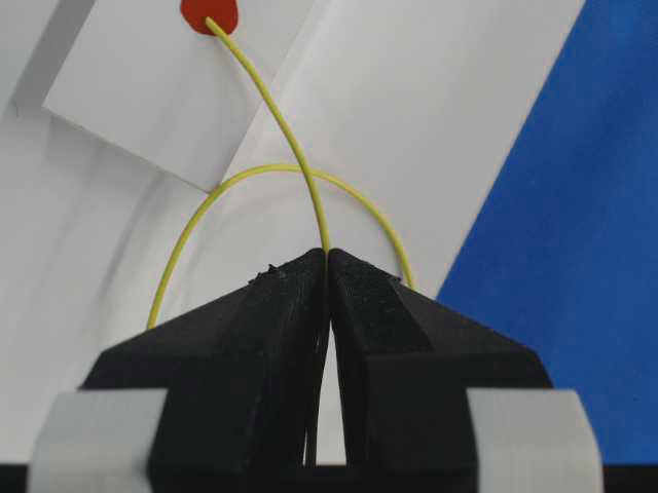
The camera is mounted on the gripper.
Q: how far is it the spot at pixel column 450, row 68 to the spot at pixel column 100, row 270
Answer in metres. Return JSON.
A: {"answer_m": 0.135}
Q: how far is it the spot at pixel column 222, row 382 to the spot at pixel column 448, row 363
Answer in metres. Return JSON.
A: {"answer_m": 0.025}
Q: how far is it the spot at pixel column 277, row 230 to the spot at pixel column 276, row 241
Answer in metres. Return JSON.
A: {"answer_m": 0.004}
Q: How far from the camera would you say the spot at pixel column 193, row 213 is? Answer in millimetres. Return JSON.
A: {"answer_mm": 200}
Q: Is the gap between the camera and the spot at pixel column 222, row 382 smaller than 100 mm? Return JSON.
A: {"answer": true}
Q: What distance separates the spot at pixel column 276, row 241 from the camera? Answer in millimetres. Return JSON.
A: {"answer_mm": 222}
